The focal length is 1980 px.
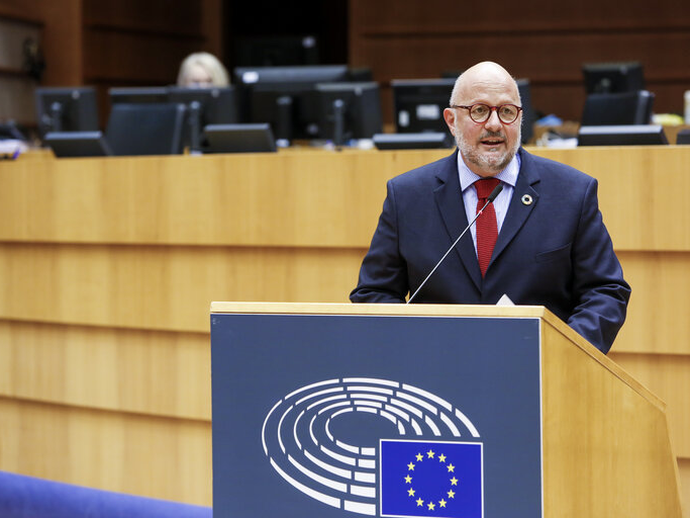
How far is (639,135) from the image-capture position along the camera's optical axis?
624cm

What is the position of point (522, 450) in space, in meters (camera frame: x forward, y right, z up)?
(2.95, 0.26, -0.29)

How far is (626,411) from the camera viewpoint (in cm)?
320

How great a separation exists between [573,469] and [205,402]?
3488 millimetres

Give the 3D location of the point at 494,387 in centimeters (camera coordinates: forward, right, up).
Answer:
(298, 22, -19)

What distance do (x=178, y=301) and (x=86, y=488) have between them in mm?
795

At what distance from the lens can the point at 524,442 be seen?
2951mm

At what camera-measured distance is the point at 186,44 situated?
19.4m

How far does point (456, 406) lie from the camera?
3011 millimetres

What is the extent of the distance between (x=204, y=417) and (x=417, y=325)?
346 centimetres

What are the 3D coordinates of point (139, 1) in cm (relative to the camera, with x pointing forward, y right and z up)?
(1847, -191, 239)

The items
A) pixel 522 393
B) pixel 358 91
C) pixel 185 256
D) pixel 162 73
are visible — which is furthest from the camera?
pixel 162 73

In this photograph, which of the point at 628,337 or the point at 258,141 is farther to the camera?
the point at 258,141

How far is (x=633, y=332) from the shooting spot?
218 inches

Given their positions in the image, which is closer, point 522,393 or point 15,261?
point 522,393

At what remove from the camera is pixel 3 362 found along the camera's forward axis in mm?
7290

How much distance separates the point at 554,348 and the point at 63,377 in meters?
4.25

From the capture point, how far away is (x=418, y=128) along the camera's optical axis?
33.2ft

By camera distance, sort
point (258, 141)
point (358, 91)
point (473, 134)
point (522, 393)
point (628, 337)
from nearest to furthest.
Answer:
1. point (522, 393)
2. point (473, 134)
3. point (628, 337)
4. point (258, 141)
5. point (358, 91)

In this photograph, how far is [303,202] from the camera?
619cm

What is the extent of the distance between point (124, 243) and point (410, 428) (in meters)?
3.75

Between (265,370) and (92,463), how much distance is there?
3.84m
